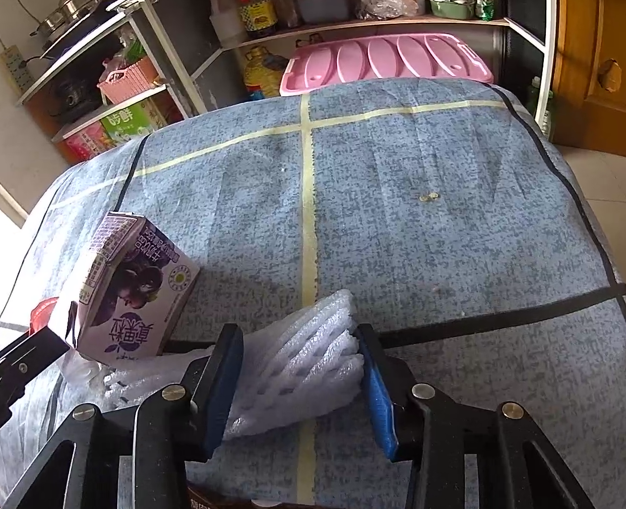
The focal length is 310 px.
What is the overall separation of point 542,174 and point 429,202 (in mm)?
82

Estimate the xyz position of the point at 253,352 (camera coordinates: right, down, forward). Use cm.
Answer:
(-2.1, 3.6, 10.8)

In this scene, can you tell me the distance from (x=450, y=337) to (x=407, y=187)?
8.4 cm

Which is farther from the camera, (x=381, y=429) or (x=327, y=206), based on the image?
(x=327, y=206)

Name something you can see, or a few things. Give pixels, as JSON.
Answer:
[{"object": "white foam fruit net", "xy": [297, 371]}]

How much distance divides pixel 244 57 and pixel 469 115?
110.6cm

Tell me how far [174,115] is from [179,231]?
105.7 cm

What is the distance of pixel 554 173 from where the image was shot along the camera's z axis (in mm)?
146

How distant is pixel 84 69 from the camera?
0.750m

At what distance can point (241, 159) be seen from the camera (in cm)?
21.1

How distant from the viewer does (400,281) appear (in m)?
0.133

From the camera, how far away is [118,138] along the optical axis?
0.969 metres

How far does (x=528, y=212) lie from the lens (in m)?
0.135

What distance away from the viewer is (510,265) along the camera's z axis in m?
0.123

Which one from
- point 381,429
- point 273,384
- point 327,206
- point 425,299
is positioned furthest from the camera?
point 327,206

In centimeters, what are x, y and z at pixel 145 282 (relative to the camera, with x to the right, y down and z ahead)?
(-7.9, 1.3, 13.2)

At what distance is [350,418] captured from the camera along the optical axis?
0.105 metres

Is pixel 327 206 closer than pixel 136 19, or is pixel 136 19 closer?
pixel 327 206
